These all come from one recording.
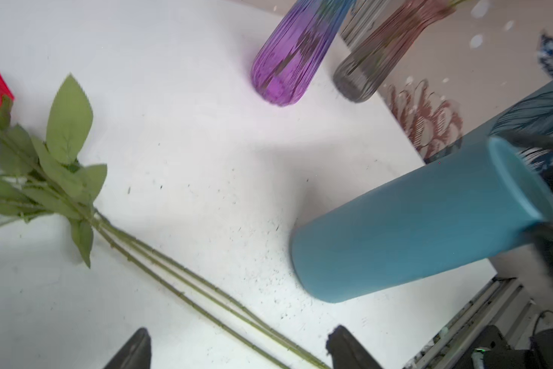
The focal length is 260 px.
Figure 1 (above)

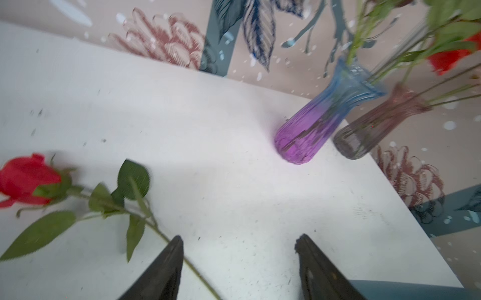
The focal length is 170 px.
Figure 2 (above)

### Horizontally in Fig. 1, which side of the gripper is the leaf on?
Left.

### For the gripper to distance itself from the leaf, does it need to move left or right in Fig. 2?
Right.

